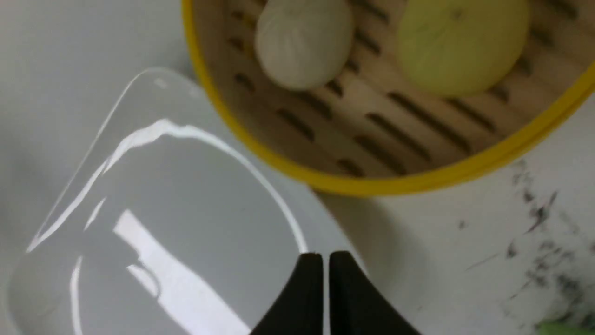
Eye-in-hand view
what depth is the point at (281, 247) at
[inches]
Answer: Around 11 in
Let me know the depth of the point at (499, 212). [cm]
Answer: Around 23 cm
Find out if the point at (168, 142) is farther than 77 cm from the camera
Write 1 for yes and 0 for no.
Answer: 0
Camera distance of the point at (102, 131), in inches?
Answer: Around 13 in
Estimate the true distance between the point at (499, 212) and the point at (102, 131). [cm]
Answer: Around 29 cm
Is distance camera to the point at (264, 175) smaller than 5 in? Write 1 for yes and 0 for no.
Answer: 0
